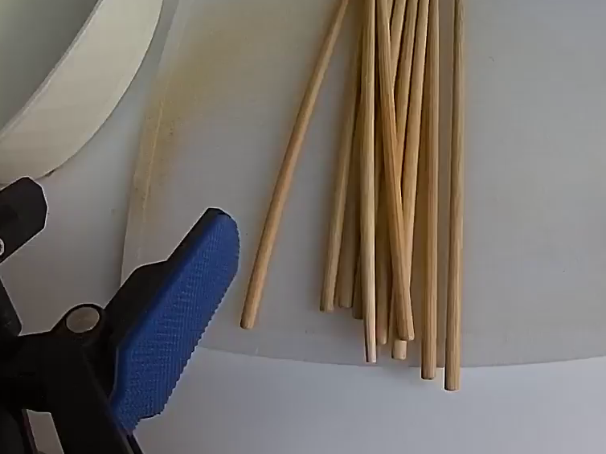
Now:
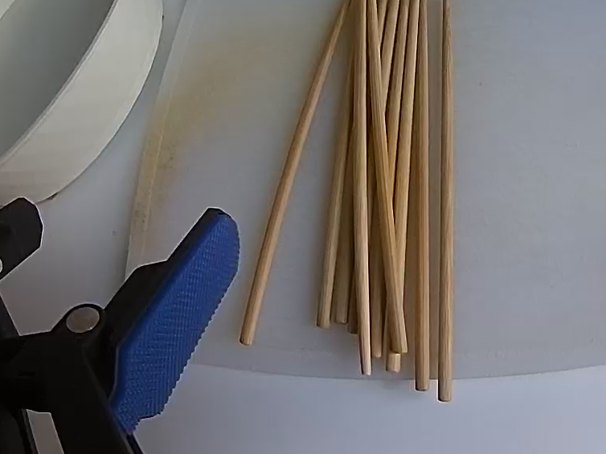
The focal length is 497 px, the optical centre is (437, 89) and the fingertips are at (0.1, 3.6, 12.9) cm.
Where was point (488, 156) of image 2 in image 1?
[500, 136]
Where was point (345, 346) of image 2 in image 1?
[349, 331]
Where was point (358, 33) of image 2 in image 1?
[366, 6]
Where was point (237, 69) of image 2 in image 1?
[240, 42]
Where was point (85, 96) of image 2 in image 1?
[84, 71]
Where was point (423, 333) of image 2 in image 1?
[430, 318]
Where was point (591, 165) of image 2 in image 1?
[604, 146]
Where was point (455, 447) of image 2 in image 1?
[459, 436]
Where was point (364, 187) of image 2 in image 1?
[371, 167]
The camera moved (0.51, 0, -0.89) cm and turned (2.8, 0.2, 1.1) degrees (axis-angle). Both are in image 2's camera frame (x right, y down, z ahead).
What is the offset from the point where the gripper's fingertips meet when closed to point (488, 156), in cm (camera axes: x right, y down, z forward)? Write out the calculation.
Match in image 1: (500, 136)
Lens distortion: small
Corrected for the turn = (500, 136) rotated by (-2.8, -0.2, -1.1) degrees = (500, 159)
Shift in x = 500 - 488 = 12 px
Pixels from centre = 500 - 437 = 63 px
Depth = (focal length × move right - pixels from centre × move ahead) / shift = (497 × 0.51 - 63 × (-0.89)) / 12 = (253.47 - (-56.07)) / 12 = 309.54 / 12 = 25.8 cm
Right of the camera = (x - centre x) × depth / focal length = (488 - 437) × 25.8 / 497 = 2.6 cm
Down from the camera = (y - centre y) × depth / focal length = (156 - 89) × 25.8 / 497 = 3.5 cm
Offset = (right, down, depth) - fingertips = (2.6, 3.5, 25.8) - (0.1, 3.6, 12.9) = (2.5, -0.1, 12.9) cm
Between the fingers? no
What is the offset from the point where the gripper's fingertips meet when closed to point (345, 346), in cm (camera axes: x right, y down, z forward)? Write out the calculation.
Match in image 1: (349, 331)
Lens distortion: too large to triangulate
Depth ≈ 21.8 cm
Right of the camera ≈ -4.5 cm
Down from the camera ≈ 12.7 cm
Offset = (right, down, depth) - fingertips = (-4.5, 12.7, 21.8) - (0.1, 3.6, 12.9) = (-4.6, 9.1, 8.9) cm
Between the fingers? no
